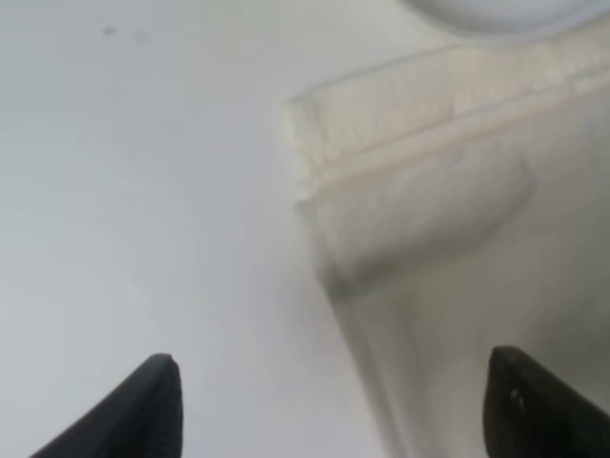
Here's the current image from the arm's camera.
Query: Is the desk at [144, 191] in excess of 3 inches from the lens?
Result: Yes.
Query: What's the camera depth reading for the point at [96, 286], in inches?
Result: Maybe 6.3 inches.
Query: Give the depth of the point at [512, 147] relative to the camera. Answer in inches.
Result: Roughly 5.8 inches.
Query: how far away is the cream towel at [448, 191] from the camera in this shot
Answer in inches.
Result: It's roughly 5.9 inches from the lens.
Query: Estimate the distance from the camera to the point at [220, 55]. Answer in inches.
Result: Its depth is about 6.0 inches.
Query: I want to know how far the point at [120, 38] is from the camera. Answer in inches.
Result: The depth is 6.0 inches.
